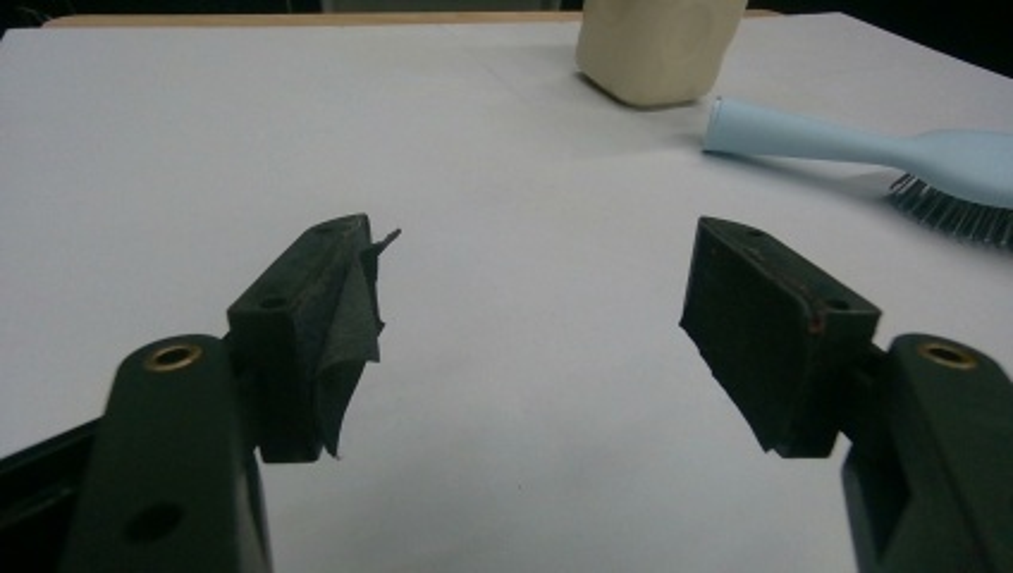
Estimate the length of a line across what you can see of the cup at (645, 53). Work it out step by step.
True size ≈ 9.5 cm
Endpoints: (576, 53), (722, 53)
Size in pixels = 722 − 576 = 146 px
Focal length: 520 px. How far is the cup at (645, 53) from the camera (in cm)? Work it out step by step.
Distance from the camera = focal length × true size ÷ size in pixels = 520 × 9.5 ÷ 146 = 33.8 cm
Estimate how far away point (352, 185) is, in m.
0.24
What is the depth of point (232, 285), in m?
0.18
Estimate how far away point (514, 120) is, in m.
0.31
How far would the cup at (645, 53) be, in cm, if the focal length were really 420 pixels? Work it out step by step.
Distance from the camera = focal length × true size ÷ size in pixels = 420 × 9.5 ÷ 146 = 27.3 cm
